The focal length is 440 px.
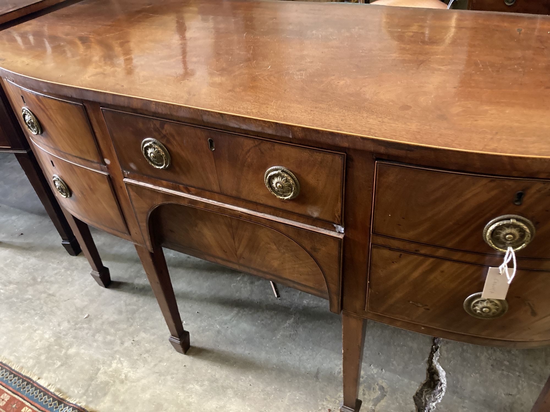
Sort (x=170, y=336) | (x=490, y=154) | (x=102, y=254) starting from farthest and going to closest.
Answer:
(x=102, y=254) → (x=170, y=336) → (x=490, y=154)

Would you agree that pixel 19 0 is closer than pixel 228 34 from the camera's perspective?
No

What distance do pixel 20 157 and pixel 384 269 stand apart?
1.12 m

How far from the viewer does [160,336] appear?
1236mm

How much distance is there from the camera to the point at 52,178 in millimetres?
1001

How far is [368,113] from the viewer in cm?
58

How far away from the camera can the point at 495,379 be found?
1.06m

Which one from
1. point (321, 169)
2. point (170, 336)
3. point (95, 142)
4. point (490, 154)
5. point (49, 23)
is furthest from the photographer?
point (170, 336)

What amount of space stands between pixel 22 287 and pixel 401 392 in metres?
1.18

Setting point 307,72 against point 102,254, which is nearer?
point 307,72

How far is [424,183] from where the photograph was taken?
55 cm

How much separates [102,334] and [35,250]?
520mm

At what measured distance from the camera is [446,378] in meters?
1.07

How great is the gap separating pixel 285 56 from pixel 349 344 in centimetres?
54

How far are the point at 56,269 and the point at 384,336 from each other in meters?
1.08

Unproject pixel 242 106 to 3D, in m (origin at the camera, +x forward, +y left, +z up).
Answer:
(0.62, 0.05, 0.14)

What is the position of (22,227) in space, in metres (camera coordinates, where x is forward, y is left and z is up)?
(1.67, 0.96, -0.08)

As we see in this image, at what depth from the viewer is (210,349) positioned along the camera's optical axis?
3.90 ft

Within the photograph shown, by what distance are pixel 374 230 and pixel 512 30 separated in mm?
468

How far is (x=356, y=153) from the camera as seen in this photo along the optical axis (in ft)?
1.87

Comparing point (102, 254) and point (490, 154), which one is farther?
point (102, 254)

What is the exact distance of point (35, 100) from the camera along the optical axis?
2.71 feet

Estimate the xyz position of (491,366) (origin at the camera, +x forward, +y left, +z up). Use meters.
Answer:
(1.09, -0.54, -0.40)
